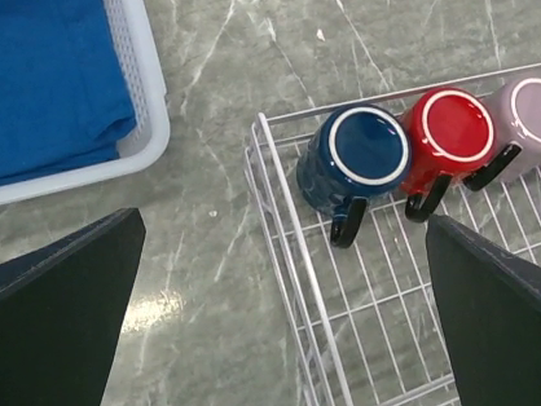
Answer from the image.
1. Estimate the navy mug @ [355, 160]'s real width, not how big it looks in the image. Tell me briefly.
Probably around 7.4 cm.
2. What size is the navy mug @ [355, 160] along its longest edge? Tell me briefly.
11.6 cm or so.
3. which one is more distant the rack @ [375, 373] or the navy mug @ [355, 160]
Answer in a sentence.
I'd go with the rack.
